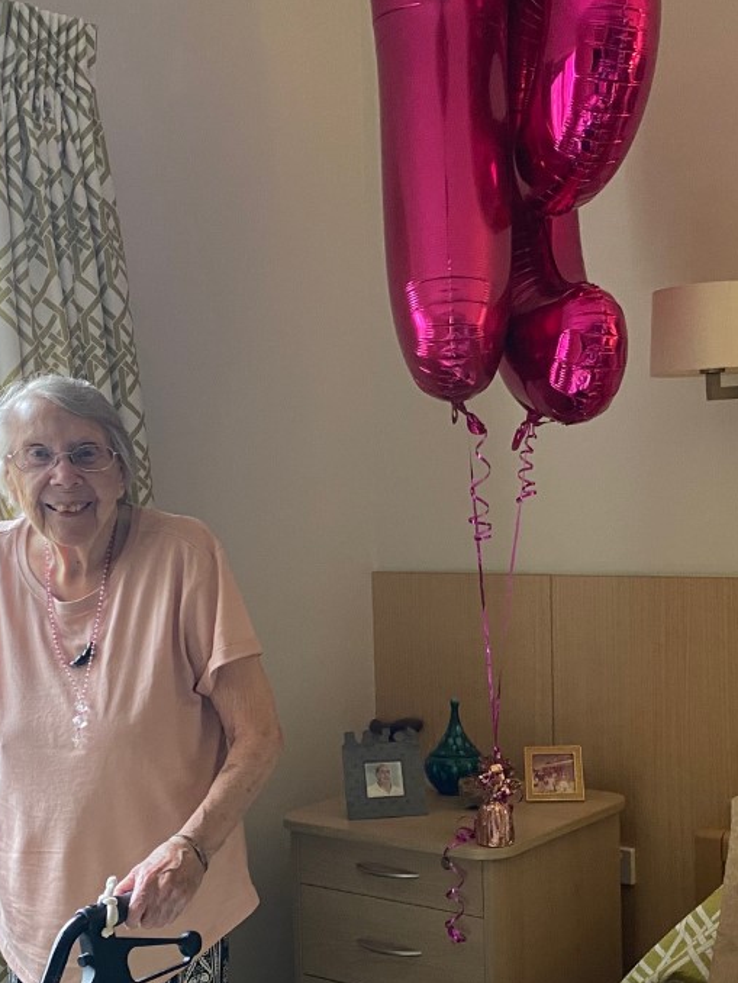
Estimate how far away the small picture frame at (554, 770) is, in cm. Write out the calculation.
Edges: (524, 773), (583, 773)
Physical size ≈ 12.0 cm
Apparent size = 583 - 524 = 59 px
Focal length ≈ 1350 px
Distance = focal length · physical size / apparent size = 1350 · 12.0 / 59 = 274.6 cm
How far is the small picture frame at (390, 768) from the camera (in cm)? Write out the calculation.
Edges: (384, 730), (384, 818)
Physical size ≈ 17.0 cm
Apparent size = 818 - 730 = 88 px
Distance = focal length · physical size / apparent size = 1350 · 17.0 / 88 = 260.8 cm
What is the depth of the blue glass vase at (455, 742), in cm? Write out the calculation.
Edges: (459, 702), (427, 780)
Physical size ≈ 17.3 cm
Apparent size = √((459 - 427)² + (780 - 702)²) = 84 px
Distance = focal length · physical size / apparent size = 1350 · 17.3 / 84 = 278.0 cm
